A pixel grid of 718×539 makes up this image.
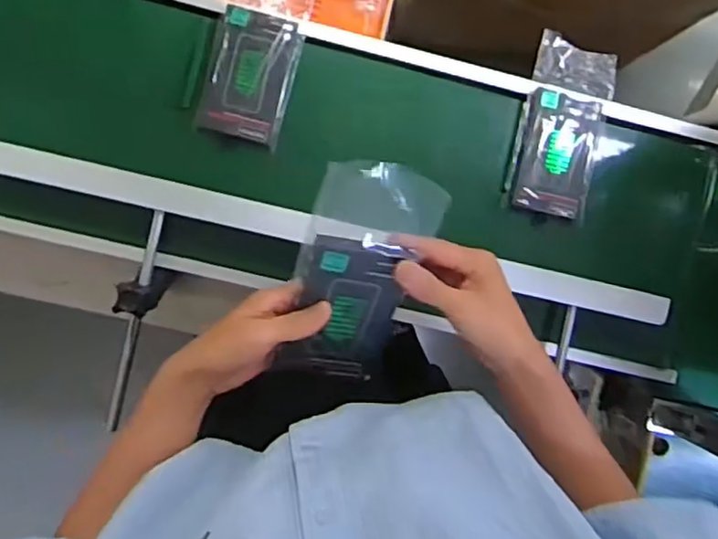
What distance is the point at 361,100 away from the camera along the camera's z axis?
2.380ft

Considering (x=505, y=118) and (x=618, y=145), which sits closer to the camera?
(x=505, y=118)

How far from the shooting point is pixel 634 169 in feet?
2.744

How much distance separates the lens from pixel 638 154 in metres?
0.828

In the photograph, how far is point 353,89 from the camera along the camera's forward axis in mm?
722

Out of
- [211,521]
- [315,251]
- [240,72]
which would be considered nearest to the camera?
[211,521]

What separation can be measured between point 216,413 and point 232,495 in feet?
1.076

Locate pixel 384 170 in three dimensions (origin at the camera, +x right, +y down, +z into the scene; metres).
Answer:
(0.018, -0.069, 0.459)

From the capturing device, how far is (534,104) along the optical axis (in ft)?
2.345

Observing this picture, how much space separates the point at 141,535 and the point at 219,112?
0.445 metres

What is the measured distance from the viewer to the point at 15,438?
4.767 feet

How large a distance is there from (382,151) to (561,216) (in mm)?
211

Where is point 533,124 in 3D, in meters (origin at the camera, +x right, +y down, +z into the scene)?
(0.191, -0.158, 0.717)

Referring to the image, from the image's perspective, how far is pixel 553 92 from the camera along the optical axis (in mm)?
712

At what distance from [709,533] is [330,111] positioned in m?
0.522

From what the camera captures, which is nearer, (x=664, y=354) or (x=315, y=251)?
(x=315, y=251)

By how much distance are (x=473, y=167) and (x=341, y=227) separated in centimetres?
17.6

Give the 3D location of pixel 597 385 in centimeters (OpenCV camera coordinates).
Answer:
(35.5, 17.3, 97.6)

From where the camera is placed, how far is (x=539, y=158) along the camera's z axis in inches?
28.38

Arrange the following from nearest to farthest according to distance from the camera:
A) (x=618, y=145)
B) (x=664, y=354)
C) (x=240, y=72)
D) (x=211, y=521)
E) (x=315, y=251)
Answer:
1. (x=211, y=521)
2. (x=315, y=251)
3. (x=240, y=72)
4. (x=664, y=354)
5. (x=618, y=145)

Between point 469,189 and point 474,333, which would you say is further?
point 469,189

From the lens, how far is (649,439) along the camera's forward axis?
0.826 meters

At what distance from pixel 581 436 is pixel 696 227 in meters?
0.410
